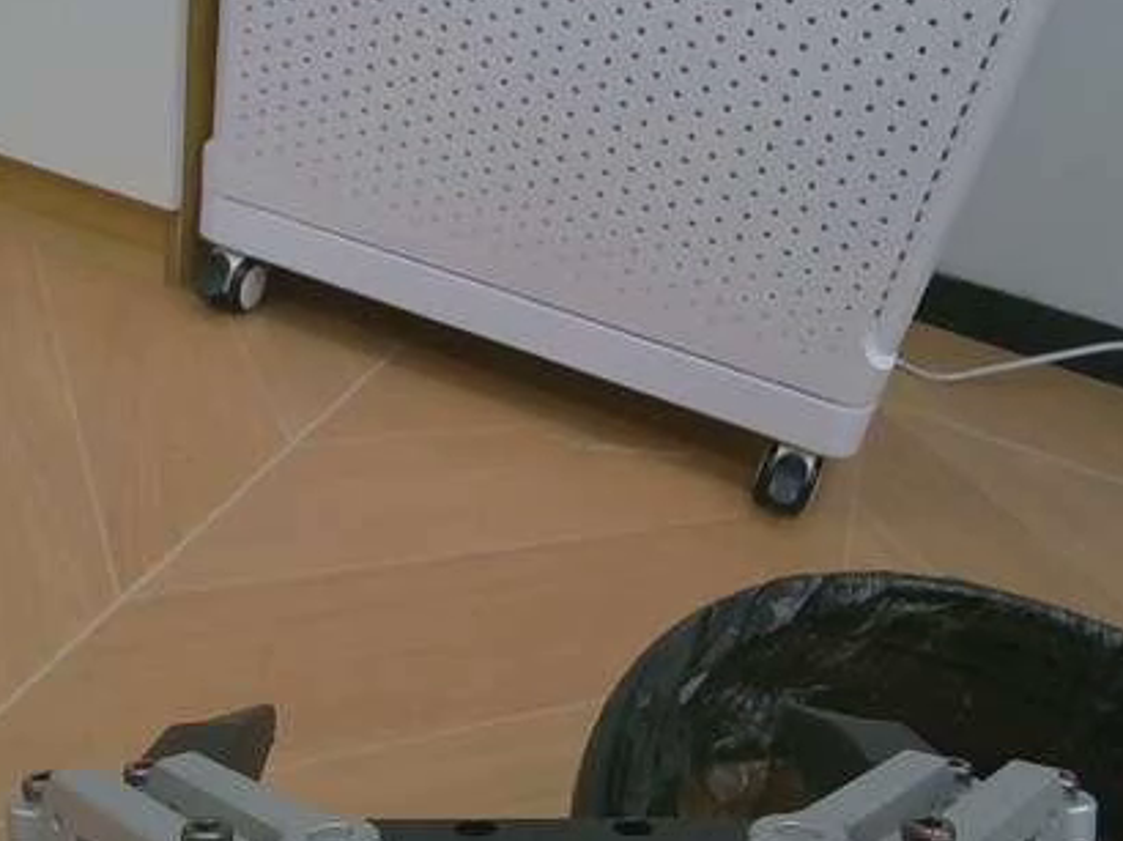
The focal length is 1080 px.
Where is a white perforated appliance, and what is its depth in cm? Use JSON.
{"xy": [625, 91], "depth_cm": 71.4}
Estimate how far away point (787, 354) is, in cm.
75.8
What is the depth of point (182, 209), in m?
0.883
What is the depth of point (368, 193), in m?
0.820
